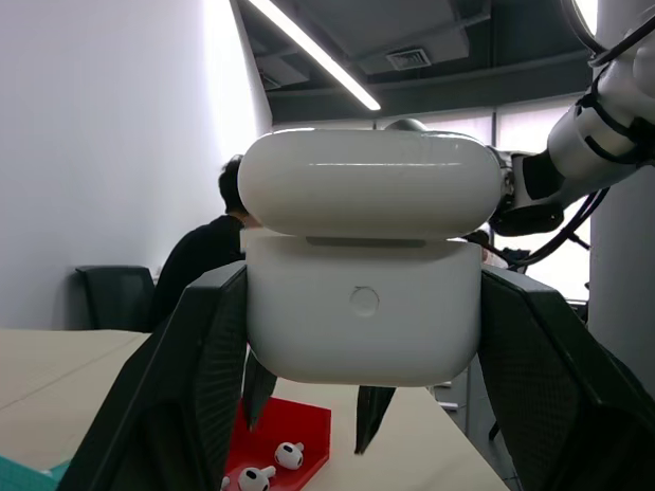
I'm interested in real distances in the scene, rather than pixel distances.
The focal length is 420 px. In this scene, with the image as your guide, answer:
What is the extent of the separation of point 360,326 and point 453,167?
0.036 metres

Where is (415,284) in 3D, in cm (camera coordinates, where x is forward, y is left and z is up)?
(8.4, -1.8, -0.8)

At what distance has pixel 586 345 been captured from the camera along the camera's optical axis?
0.062m

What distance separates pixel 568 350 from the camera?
0.200 feet

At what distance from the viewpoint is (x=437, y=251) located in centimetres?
8.6

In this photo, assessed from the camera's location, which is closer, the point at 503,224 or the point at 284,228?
the point at 284,228

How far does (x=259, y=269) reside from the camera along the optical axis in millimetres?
90

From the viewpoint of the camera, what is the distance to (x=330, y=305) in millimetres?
85

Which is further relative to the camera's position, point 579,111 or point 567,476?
point 579,111

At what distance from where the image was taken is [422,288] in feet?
0.275

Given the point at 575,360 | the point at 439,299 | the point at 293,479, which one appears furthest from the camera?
the point at 293,479

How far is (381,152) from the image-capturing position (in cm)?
7.8

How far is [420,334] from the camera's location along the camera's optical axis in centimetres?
8.3

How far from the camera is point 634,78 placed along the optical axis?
27.0cm

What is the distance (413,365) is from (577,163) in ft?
1.012

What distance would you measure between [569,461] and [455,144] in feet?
0.184

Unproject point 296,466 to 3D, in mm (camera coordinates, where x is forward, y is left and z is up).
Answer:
(296, 22, -159)

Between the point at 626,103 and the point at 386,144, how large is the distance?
0.291m

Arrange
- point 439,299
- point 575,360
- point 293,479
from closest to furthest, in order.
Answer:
point 575,360 → point 439,299 → point 293,479

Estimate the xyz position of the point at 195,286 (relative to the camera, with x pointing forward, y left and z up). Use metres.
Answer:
(0.080, 0.025, -0.008)

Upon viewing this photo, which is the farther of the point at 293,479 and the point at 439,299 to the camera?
the point at 293,479

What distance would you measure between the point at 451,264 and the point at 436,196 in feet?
0.054

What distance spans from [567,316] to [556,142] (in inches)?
12.62
